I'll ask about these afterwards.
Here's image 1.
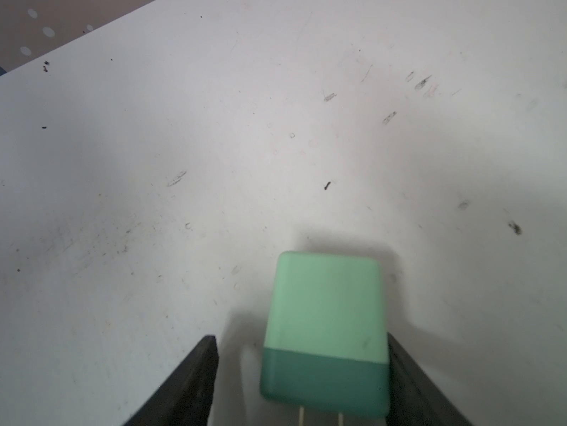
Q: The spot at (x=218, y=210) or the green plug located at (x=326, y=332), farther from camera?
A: When the spot at (x=218, y=210) and the green plug located at (x=326, y=332) are compared by camera distance, the farther is the spot at (x=218, y=210).
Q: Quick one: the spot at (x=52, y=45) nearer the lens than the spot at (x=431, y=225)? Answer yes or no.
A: no
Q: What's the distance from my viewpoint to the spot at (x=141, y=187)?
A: The range from the camera to the spot at (x=141, y=187) is 14.5 centimetres.
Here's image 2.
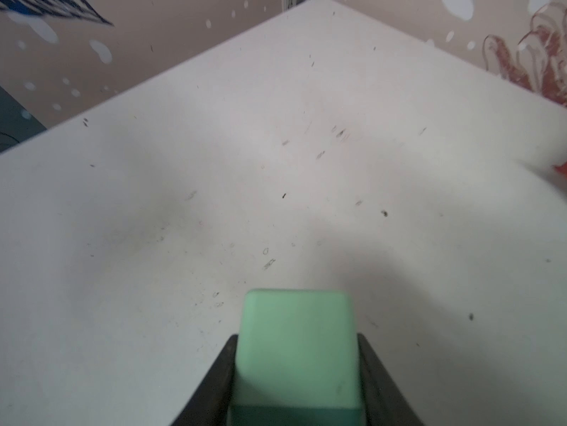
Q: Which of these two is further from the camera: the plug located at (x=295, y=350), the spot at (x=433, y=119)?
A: Between the plug located at (x=295, y=350) and the spot at (x=433, y=119), the one lying at greater depth is the spot at (x=433, y=119).
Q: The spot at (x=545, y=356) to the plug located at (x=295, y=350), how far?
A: The real-world distance between the spot at (x=545, y=356) and the plug located at (x=295, y=350) is approximately 19.5 centimetres.
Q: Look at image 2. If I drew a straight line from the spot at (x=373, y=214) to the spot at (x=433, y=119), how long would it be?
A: The segment joining the spot at (x=373, y=214) and the spot at (x=433, y=119) has a length of 14.3 centimetres.
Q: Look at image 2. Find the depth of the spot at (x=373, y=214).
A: The spot at (x=373, y=214) lies at roughly 20.8 centimetres from the camera.
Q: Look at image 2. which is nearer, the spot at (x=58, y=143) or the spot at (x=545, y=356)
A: Between the spot at (x=58, y=143) and the spot at (x=545, y=356), the one that comes first in depth is the spot at (x=545, y=356).
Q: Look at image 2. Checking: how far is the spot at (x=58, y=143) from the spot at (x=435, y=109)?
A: The real-world distance between the spot at (x=58, y=143) and the spot at (x=435, y=109) is approximately 42.2 centimetres.
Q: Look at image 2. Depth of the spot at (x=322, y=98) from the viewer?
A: The spot at (x=322, y=98) has a depth from the camera of 28.4 centimetres.
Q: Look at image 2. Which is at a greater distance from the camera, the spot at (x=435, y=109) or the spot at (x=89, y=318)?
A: Of the spot at (x=435, y=109) and the spot at (x=89, y=318), the camera is farther from the spot at (x=435, y=109).
